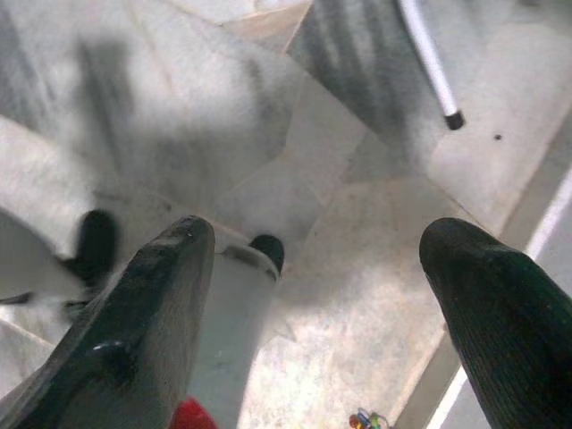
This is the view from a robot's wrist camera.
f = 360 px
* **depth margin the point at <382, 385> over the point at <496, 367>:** 57.2 centimetres
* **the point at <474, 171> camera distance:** 63.9 centimetres
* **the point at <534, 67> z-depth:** 63.5 centimetres
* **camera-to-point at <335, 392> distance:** 64.1 centimetres
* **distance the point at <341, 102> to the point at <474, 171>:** 26.2 centimetres
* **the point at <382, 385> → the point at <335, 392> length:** 8.3 centimetres
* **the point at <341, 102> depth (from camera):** 63.3 centimetres
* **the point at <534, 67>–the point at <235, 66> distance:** 52.1 centimetres
